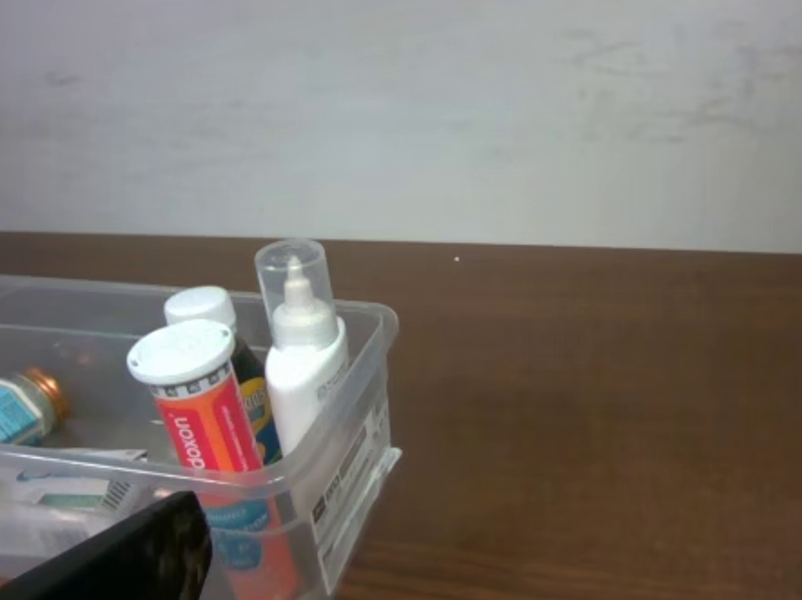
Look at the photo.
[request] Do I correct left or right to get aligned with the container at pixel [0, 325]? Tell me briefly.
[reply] Confirmed: left.
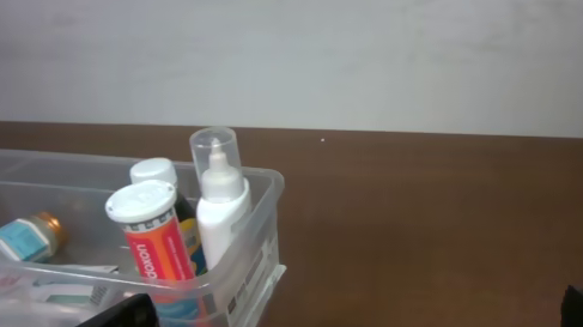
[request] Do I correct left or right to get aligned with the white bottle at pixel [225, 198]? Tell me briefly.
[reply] Confirmed: left.
